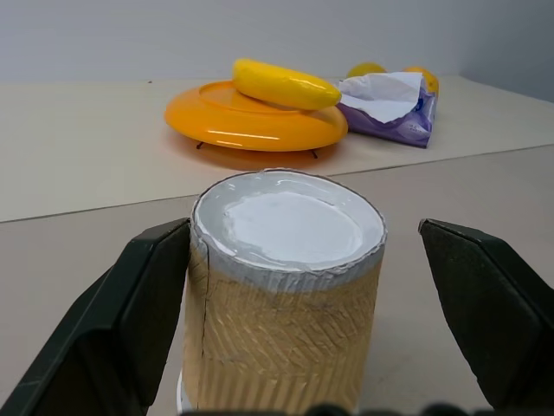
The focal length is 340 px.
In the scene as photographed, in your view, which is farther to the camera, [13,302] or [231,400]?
[13,302]

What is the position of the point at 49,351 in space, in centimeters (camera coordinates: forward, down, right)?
(5.7, 2.4, -3.8)

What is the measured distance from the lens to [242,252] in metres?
0.078

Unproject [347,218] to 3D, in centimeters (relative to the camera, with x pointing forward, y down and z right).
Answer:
(9.7, 0.3, 2.0)

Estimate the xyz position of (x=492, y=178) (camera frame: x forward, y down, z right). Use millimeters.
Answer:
(329, -30, 213)

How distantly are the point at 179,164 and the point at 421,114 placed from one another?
0.268 metres

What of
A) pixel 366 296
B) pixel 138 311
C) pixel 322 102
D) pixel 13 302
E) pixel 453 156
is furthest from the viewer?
pixel 453 156

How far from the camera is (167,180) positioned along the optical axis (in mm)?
270

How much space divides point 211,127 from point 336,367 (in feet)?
0.811

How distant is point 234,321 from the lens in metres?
0.080

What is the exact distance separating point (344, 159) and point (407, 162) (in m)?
0.064

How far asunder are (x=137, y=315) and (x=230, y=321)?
0.023 meters

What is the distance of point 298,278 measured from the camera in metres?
0.073

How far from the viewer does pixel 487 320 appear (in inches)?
2.77

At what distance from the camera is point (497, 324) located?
0.068 metres

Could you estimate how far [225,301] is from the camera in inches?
3.11

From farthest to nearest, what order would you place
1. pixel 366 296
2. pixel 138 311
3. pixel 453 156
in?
1. pixel 453 156
2. pixel 366 296
3. pixel 138 311

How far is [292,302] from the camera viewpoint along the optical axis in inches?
2.97

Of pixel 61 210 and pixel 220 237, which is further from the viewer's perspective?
pixel 61 210

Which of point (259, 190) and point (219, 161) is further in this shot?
point (219, 161)

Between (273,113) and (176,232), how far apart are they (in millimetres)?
239

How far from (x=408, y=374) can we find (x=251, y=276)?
0.342ft

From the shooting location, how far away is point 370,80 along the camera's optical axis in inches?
15.49
